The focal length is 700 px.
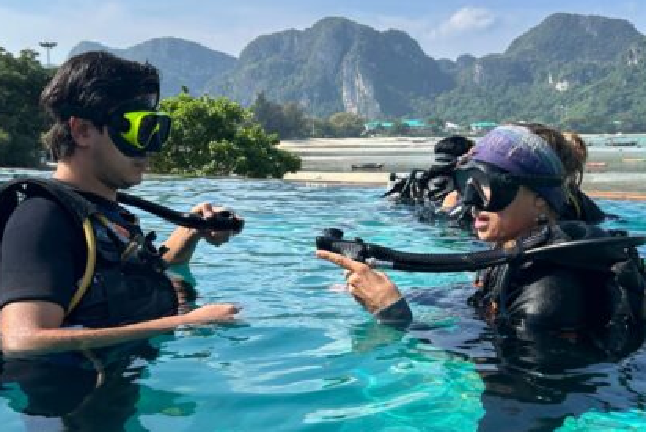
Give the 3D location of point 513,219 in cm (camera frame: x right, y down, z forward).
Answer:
(104, 2, 389)

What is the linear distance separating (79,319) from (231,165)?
25.1m

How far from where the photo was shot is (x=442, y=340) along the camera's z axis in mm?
4396

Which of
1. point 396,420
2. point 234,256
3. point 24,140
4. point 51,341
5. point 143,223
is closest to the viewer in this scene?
point 51,341

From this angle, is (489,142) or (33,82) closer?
(489,142)

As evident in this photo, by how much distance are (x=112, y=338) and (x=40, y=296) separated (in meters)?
0.35

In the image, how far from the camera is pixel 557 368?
3.75 meters

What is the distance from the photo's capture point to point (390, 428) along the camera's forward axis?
328 cm

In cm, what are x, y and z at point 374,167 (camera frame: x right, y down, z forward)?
(394, -373, 5389)

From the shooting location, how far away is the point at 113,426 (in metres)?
3.00

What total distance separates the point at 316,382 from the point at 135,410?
1054 mm

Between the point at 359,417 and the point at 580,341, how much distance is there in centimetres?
135

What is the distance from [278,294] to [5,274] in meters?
3.36

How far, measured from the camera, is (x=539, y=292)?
360cm

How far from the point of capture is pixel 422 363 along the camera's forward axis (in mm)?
4194

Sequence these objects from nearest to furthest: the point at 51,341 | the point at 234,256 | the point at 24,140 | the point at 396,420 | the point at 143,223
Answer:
1. the point at 51,341
2. the point at 396,420
3. the point at 234,256
4. the point at 143,223
5. the point at 24,140

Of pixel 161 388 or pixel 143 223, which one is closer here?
pixel 161 388

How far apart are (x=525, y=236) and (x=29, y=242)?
2541 millimetres

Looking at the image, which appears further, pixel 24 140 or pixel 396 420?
pixel 24 140

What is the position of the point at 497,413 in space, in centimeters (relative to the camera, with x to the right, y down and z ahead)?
(80, 91, 327)

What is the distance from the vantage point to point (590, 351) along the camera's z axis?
3.90 m

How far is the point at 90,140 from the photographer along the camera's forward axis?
3.49 meters

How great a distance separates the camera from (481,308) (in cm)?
472
